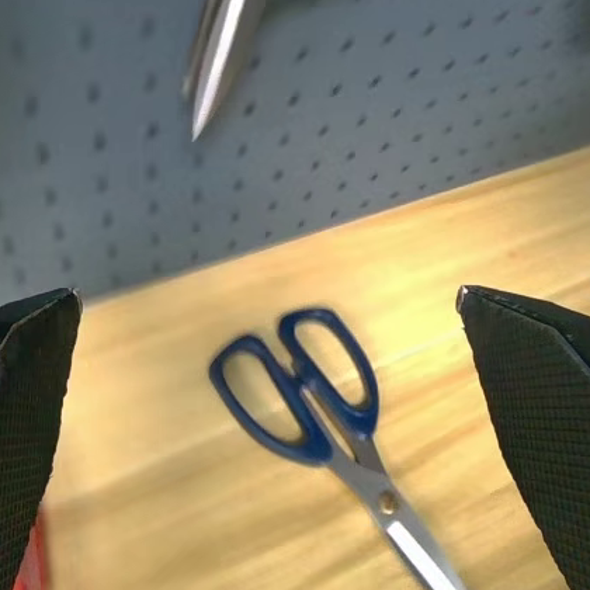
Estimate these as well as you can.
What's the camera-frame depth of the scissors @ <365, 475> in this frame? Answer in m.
0.258 meters

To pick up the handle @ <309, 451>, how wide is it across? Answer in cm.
3.7 centimeters

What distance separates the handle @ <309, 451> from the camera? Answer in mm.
264 millimeters

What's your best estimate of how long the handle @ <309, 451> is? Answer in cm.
7.6 centimeters

